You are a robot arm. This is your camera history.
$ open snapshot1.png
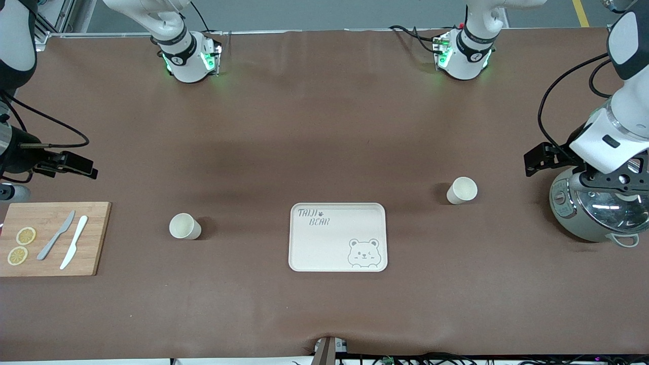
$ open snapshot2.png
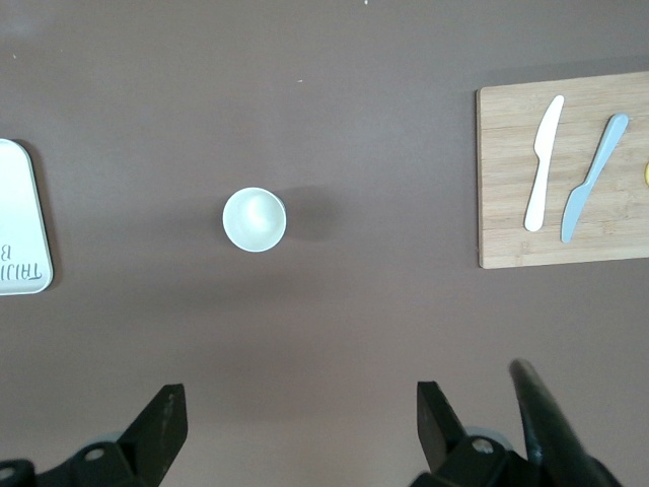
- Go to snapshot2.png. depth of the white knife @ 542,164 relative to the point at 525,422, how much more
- 15.7 in
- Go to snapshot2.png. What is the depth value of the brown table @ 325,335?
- 22.8 in
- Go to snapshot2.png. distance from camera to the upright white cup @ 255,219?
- 20.6 in
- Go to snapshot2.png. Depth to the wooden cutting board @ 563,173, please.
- 20.1 in
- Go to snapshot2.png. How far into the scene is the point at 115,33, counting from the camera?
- 20.1 in
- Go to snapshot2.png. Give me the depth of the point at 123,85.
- 20.6 in
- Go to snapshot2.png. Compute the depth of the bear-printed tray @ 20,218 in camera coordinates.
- 22.0 in
